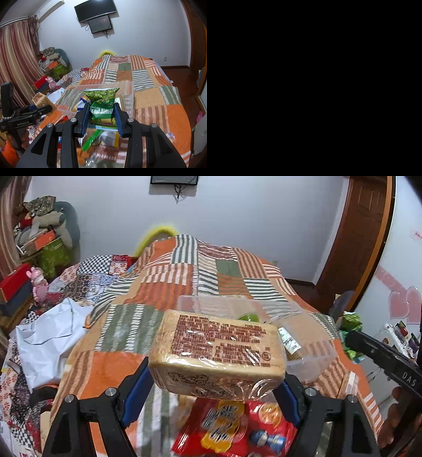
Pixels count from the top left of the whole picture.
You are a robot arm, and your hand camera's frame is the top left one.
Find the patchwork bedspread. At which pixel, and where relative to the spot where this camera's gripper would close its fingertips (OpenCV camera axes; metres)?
(142, 77), offset (0.269, -0.089, 0.344)

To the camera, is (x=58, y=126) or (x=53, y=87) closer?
(x=58, y=126)

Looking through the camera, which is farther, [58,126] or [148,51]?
[148,51]

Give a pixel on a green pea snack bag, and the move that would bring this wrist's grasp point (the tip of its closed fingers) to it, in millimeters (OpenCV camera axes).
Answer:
[102, 102], offset (1, -13, -14)

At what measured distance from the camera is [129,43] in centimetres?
128.6

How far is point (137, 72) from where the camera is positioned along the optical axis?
21.55 inches

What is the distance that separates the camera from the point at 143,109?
0.23 metres

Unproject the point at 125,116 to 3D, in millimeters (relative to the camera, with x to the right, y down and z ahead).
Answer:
(27, 35, 82)

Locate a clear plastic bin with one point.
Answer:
[128, 98]

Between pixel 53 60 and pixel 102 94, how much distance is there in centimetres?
186.5

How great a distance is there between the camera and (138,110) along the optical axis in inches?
9.37

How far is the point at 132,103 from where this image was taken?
279mm

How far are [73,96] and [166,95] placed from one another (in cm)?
44.2

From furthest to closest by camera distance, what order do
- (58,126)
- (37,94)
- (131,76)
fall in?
(131,76), (37,94), (58,126)

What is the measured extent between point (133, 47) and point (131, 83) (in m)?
1.21

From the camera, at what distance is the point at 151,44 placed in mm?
1165

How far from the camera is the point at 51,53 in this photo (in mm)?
1540

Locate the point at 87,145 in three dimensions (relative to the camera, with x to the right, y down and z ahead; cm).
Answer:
(-3.3, 13.9, 14.4)

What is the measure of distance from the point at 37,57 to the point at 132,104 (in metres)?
2.32

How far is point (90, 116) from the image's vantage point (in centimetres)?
10.9
